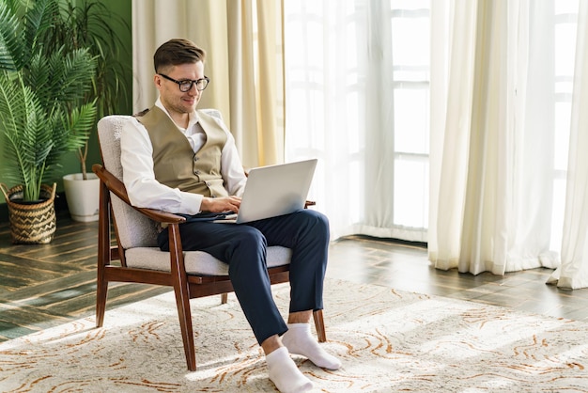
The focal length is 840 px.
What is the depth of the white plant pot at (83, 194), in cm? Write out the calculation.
Edges: (81, 173), (81, 222)
Real size ≈ 30.5 cm
Size in pixels = 222 − 173 = 49 px
Depth = focal length × real size ÷ size in pixels = 840 × 30.5 ÷ 49 = 522.9 cm
